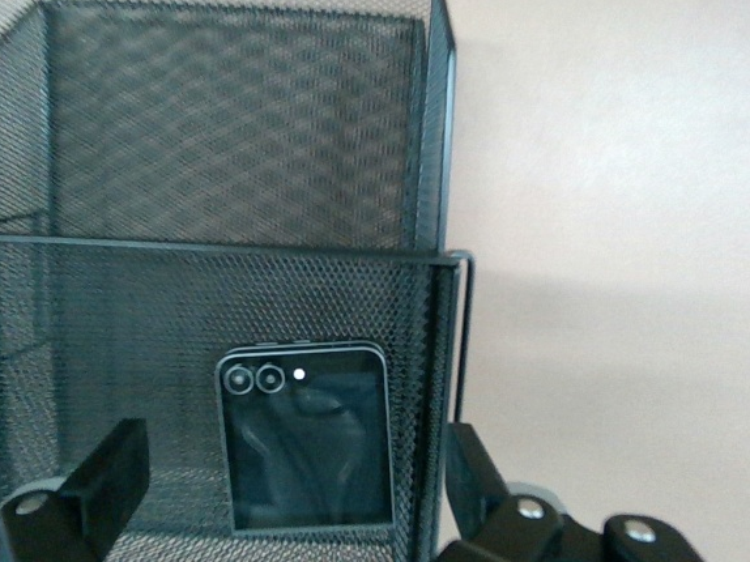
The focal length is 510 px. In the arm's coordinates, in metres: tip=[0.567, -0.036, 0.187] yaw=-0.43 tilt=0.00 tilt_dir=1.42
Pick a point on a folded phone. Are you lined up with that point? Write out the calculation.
Folded phone: pixel (303, 438)
Where the gripper would land: (308, 380)
Error right in the image ≈ -0.003 m
Error up in the image ≈ -0.025 m
Image right, in the arm's axes = (cos(yaw), sin(yaw)) = (cos(-0.43), sin(-0.43)) = (0.909, -0.417)
Image up, in the arm's axes = (-sin(yaw), cos(yaw)) = (0.417, 0.909)
Move = error right · image right + error up · image up = -0.003 · (0.909, -0.417) + (-0.025) · (0.417, 0.909) = (-0.013, -0.021) m
Target = tip + move = (0.567, -0.036) + (-0.013, -0.021) = (0.554, -0.057) m
Distance to move = √((-0.013)² + (-0.021)²) = 0.025 m
Lined up (within 0.02 m)? 0.025 ≥ 0.02, so no
